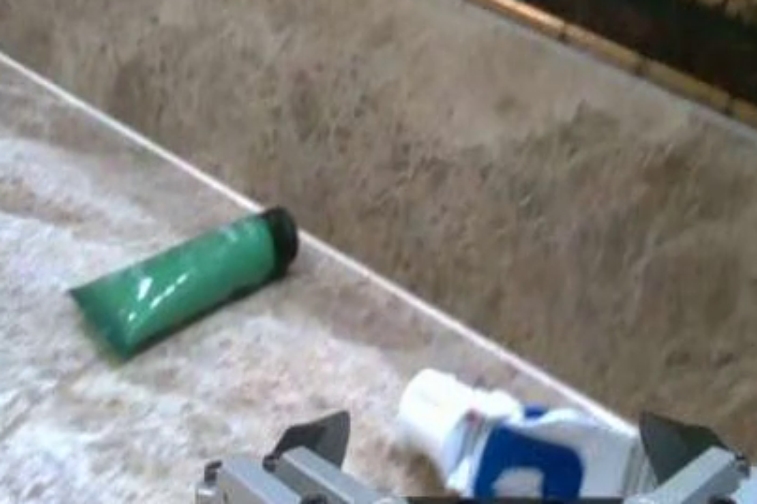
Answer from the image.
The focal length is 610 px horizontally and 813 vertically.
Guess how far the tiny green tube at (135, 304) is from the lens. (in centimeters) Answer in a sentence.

The depth of the tiny green tube at (135, 304) is 25.4 centimeters.

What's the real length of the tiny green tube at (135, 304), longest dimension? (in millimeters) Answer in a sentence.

The maximum extent of the tiny green tube at (135, 304) is roughly 97 millimeters.

